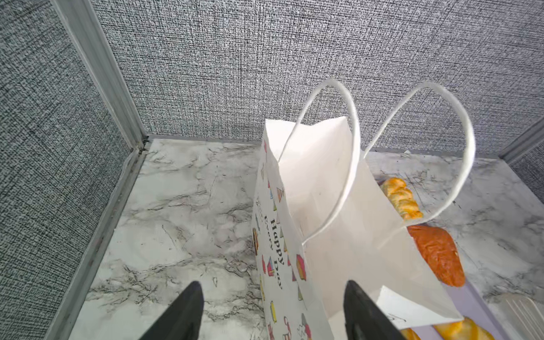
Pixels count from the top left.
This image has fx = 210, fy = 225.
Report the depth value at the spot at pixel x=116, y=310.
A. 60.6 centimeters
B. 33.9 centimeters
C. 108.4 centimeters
B

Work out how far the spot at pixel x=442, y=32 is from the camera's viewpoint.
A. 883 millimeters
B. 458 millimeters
B

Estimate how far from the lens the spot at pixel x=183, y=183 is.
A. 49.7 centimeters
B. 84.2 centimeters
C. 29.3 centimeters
A

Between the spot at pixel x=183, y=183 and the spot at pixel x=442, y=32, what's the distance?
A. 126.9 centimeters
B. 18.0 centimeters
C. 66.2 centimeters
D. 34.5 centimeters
C

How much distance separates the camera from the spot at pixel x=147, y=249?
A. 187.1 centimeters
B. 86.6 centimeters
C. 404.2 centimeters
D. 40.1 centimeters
D

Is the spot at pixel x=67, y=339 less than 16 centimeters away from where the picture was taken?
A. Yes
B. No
B

